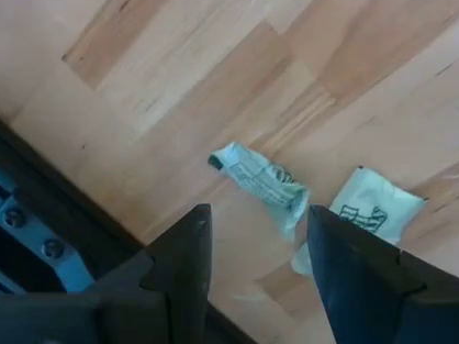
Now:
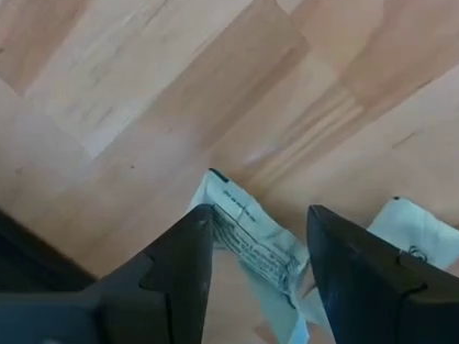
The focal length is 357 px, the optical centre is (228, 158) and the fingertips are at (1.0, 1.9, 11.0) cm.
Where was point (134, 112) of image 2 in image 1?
[171, 103]
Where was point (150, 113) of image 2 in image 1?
[183, 104]
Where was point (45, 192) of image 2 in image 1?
[102, 162]
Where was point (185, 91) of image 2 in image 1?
[207, 88]
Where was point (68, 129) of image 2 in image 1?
[124, 115]
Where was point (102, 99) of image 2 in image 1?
[149, 94]
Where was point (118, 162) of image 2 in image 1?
[158, 139]
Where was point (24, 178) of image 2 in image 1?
[87, 152]
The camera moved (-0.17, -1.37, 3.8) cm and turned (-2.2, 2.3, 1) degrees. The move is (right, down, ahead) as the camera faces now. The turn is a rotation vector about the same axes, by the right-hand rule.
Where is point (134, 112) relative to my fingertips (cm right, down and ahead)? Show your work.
In image 1: (171, 103)
Lens distortion: small
With the camera's turn undone = (171, 103) rotated by (2.2, -2.3, -1) degrees = (155, 90)
Disparity in y = 90 - 112 = -22 px
Pixels from centre = 90 - 158 = -68 px
Depth = (focal length * move down - pixels from centre * move ahead) / disparity = (357 * (-1.37) - (-68) * 3.8) / (-22) = (-489.09 - (-258.4)) / (-22) = -230.69 / (-22) = 10.5 cm
Right of the camera = (x - centre x) * depth / focal length = (134 - 228) * 10.5 / 357 = -2.8 cm
Down from the camera = (y - centre y) * depth / focal length = (112 - 158) * 10.5 / 357 = -1.4 cm
Offset = (right, down, depth) - fingertips = (-2.8, -1.4, 10.5) - (1.0, 1.9, 11.0) = (-3.8, -3.3, -0.5) cm
Between the fingers? no
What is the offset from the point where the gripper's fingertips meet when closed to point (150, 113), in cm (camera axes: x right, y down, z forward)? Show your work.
In image 1: (183, 104)
Lens distortion: small
With the camera's turn undone = (183, 104) rotated by (2.2, -2.3, -1) degrees = (167, 90)
Disparity in y = 90 - 113 = -23 px
Pixels from centre = 90 - 158 = -68 px
Depth = (focal length * move down - pixels from centre * move ahead) / disparity = (357 * (-1.37) - (-68) * 3.8) / (-23) = (-489.09 - (-258.4)) / (-23) = -230.69 / (-23) = 10.0 cm
Right of the camera = (x - centre x) * depth / focal length = (150 - 228) * 10.0 / 357 = -2.2 cm
Down from the camera = (y - centre y) * depth / focal length = (113 - 158) * 10.0 / 357 = -1.3 cm
Offset = (right, down, depth) - fingertips = (-2.2, -1.3, 10.0) - (1.0, 1.9, 11.0) = (-3.2, -3.2, -1.0) cm
Between the fingers? no
